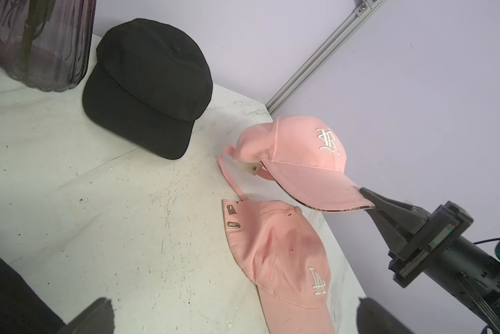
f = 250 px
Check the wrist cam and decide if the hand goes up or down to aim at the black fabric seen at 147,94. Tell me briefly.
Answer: Up.
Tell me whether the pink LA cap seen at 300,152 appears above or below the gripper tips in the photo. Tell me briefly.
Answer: In the photo, the pink LA cap seen at 300,152 is above the gripper tips.
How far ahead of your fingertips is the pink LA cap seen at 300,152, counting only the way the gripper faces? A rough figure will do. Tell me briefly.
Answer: The pink LA cap seen at 300,152: 288 millimetres.
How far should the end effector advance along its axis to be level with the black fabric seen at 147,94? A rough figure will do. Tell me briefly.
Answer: About 346 millimetres, forward only.
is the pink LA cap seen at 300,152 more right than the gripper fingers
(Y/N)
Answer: Y
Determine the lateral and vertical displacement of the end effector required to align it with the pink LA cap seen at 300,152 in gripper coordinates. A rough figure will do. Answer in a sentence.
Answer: Move 95 millimetres to the right and 56 millimetres down.
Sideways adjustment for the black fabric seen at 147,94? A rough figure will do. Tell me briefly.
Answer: From here, 148 millimetres to the left.
